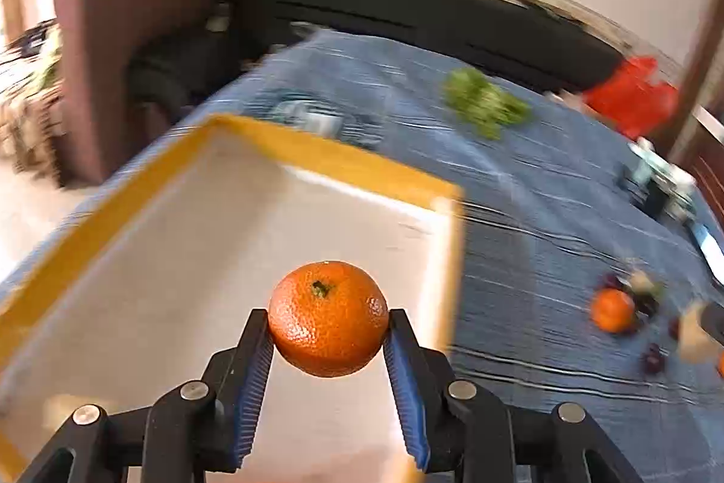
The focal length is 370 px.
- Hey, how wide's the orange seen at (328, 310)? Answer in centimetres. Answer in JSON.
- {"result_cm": 3.8}
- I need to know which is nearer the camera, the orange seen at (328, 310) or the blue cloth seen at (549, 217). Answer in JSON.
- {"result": "orange"}
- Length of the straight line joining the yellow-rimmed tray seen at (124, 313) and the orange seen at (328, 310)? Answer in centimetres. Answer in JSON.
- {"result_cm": 16.4}
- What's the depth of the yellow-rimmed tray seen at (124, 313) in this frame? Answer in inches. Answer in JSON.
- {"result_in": 8.1}
